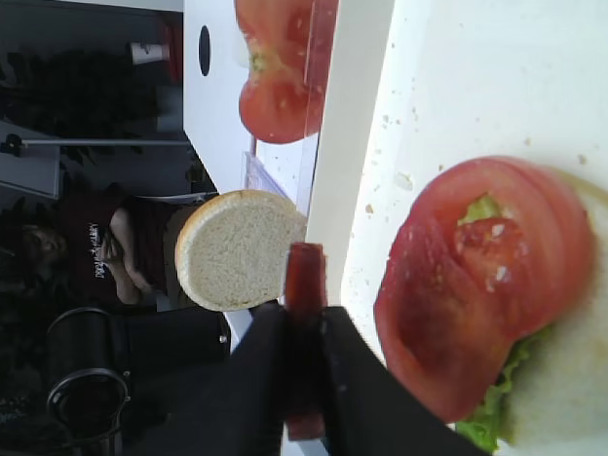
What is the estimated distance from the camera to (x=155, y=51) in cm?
171.9

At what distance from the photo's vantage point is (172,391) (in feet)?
1.48

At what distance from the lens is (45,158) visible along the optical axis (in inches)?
60.73

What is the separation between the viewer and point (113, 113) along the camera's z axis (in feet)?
10.53

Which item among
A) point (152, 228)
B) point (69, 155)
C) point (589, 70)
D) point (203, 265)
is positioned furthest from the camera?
point (69, 155)

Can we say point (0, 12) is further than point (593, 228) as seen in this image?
Yes

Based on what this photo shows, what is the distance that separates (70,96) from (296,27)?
130.79 inches

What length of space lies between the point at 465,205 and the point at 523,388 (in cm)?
5.7

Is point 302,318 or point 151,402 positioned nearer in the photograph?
point 302,318

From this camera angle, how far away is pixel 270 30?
233mm

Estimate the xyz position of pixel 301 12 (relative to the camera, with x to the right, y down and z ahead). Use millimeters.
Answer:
(-1, -107, 234)

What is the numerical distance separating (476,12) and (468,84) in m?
0.03

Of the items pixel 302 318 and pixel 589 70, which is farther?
pixel 589 70

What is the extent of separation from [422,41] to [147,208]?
1.97m

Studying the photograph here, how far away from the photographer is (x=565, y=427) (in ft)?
0.45

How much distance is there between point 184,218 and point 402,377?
1793mm

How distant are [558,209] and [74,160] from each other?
3.77 meters

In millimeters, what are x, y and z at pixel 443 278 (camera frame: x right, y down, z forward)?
(45, 16, 155)

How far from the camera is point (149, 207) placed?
203.6 cm

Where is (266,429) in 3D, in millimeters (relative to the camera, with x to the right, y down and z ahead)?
(-6, 33, 81)

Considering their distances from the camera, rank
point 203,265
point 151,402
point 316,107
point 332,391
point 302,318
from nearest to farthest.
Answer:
point 332,391
point 302,318
point 316,107
point 203,265
point 151,402

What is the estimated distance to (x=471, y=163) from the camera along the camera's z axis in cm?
14.3

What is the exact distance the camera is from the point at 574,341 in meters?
0.13
